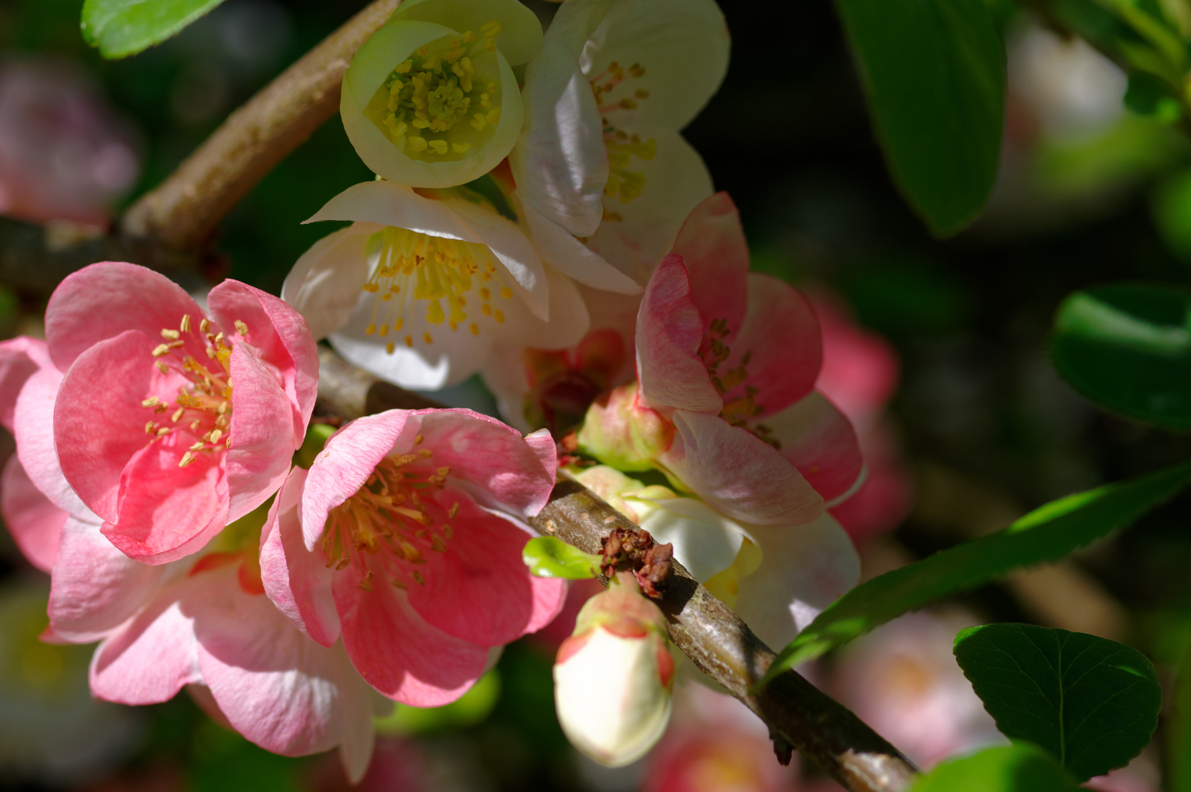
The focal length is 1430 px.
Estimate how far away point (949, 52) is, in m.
0.189
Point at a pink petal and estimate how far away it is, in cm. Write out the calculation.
Position in the image: (273, 673)
Edge pixels: (196, 602), (339, 739)
Apparent size = √((339 - 196)² + (739 - 602)²) = 198 px
Physical size ≈ 2.5 cm
Depth = focal length × physical size / apparent size = 1430 × 2.5 / 198 = 18.1 cm
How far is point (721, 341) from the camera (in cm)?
19.3
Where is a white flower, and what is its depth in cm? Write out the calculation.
Position in the image: (427, 286)
Edge pixels: (295, 264), (586, 310)
Apparent size = √((586 - 295)² + (310 - 264)²) = 295 px
Physical size ≈ 4.0 cm
Depth = focal length × physical size / apparent size = 1430 × 4.0 / 295 = 19.4 cm
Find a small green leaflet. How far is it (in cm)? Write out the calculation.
Position in the image: (1062, 691)
Edge pixels: (955, 644), (1153, 731)
Apparent size = √((1153 - 955)² + (731 - 644)²) = 216 px
Physical size ≈ 2.4 cm
Depth = focal length × physical size / apparent size = 1430 × 2.4 / 216 = 15.9 cm
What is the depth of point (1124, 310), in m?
0.228
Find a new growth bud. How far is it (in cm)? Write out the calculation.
Position in the image: (616, 677)
Edge pixels: (606, 764), (623, 572)
Apparent size = √((623 - 606)² + (764 - 572)²) = 193 px
Physical size ≈ 2.1 cm
Depth = focal length × physical size / apparent size = 1430 × 2.1 / 193 = 15.6 cm
